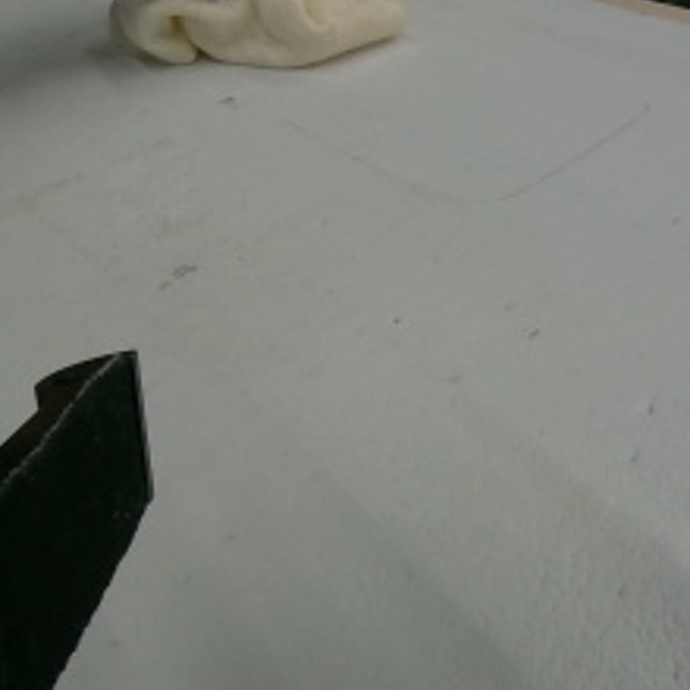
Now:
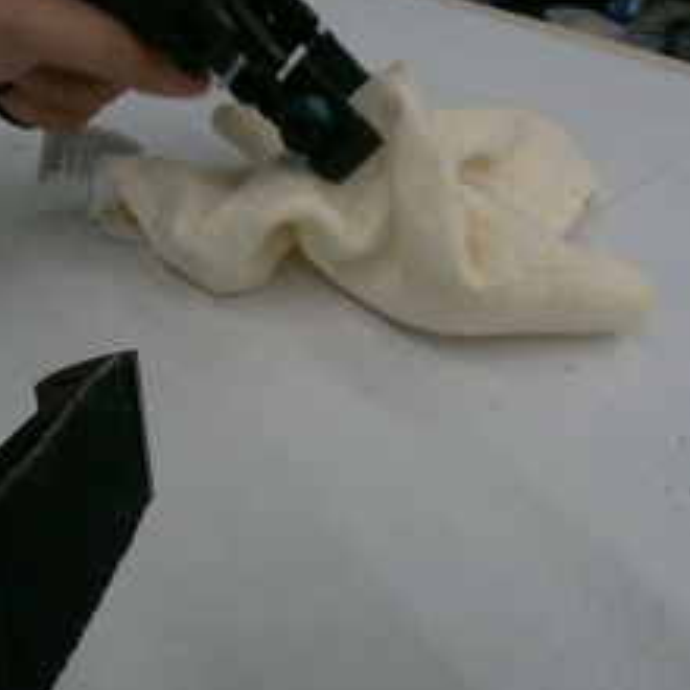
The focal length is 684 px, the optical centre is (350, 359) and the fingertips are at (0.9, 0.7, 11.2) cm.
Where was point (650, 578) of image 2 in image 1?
[613, 557]
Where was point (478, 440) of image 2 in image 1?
[435, 417]
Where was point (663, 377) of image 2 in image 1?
[630, 340]
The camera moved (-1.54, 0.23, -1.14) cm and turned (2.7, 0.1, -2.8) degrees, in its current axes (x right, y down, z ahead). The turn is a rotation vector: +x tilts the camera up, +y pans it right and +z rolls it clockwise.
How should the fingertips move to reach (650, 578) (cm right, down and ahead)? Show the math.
In image 1: (613, 557)
Lens distortion: small
Without the rotation = (613, 557) rotated by (-2.7, -0.1, 2.8) degrees = (605, 605)
Disparity in x = 605 - 650 = -45 px
Pixels from centre = 605 - 350 = 255 px
Depth = (focal length * move right - pixels from centre * move ahead) / disparity = (684 * (-1.54) - 255 * (-1.14)) / (-45) = (-1053.36 - (-290.7)) / (-45) = -762.66 / (-45) = 16.9 cm
Right of the camera = (x - centre x) * depth / focal length = (650 - 350) * 16.9 / 684 = 7.4 cm
Down from the camera = (y - centre y) * depth / focal length = (578 - 359) * 16.9 / 684 = 5.4 cm
Offset = (right, down, depth) - fingertips = (7.4, 5.4, 16.9) - (0.9, 0.7, 11.2) = (6.5, 4.7, 5.7) cm
Between the fingers? no
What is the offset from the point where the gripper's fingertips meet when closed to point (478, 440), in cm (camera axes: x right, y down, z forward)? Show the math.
In image 1: (435, 417)
Lens distortion: small
Without the rotation = (435, 417) rotated by (-2.7, -0.1, 2.8) degrees = (430, 454)
Disparity in x = 430 - 478 = -48 px
Pixels from centre = 430 - 350 = 80 px
Depth = (focal length * move right - pixels from centre * move ahead) / disparity = (684 * (-1.54) - 80 * (-1.14)) / (-48) = (-1053.36 - (-91.2)) / (-48) = -962.16 / (-48) = 20.0 cm
Right of the camera = (x - centre x) * depth / focal length = (478 - 350) * 20.0 / 684 = 3.7 cm
Down from the camera = (y - centre y) * depth / focal length = (440 - 359) * 20.0 / 684 = 2.4 cm
Offset = (right, down, depth) - fingertips = (3.7, 2.4, 20.0) - (0.9, 0.7, 11.2) = (2.8, 1.7, 8.8) cm
Between the fingers? no
